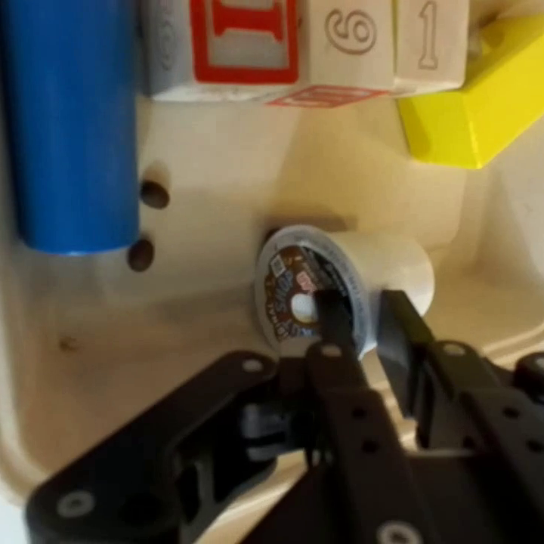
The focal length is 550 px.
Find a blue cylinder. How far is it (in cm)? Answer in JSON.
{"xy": [66, 36], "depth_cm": 11.9}
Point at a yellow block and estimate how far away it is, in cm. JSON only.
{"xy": [465, 122], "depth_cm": 18.4}
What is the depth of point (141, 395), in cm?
15.7
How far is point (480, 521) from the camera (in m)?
0.081
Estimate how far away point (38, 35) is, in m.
0.117
